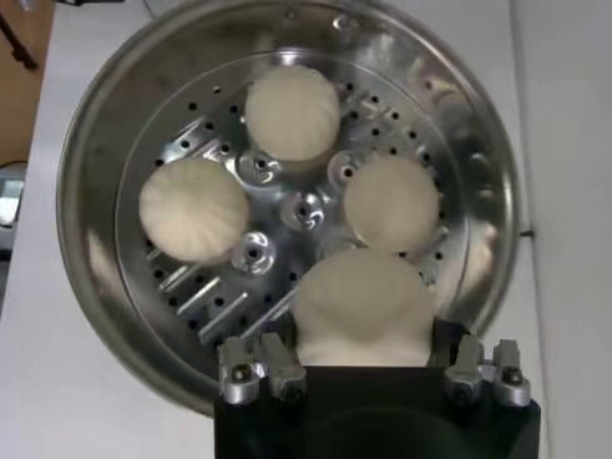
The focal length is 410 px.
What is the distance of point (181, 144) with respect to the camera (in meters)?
0.344

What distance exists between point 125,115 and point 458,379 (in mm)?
282

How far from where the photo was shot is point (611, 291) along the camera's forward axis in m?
0.372

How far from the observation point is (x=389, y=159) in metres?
0.311

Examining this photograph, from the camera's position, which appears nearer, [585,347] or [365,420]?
[365,420]

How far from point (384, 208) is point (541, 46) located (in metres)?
0.396

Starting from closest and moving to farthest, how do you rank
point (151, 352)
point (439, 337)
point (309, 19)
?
point (439, 337) → point (151, 352) → point (309, 19)

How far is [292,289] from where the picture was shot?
32.5 cm

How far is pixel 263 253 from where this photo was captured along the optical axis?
329 millimetres

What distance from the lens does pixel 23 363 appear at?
43.8 centimetres

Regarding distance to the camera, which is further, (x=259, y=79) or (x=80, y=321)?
(x=80, y=321)

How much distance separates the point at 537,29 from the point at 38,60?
4.610ft

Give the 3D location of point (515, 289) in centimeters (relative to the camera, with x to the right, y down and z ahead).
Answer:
(25.8, 7.4, 47.9)

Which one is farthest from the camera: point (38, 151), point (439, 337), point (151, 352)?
point (38, 151)

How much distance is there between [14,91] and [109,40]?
101.8 centimetres

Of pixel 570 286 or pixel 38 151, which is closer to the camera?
pixel 570 286

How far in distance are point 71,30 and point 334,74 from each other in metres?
0.361

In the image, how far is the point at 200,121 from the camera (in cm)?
34.8

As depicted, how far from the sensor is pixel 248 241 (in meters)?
0.331

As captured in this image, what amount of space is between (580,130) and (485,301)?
30.3cm

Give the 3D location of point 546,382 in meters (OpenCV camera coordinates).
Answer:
(0.286, 0.181, 0.457)

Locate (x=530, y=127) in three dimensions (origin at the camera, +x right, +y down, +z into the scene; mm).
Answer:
(302, -137, 521)

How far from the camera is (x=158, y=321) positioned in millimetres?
310
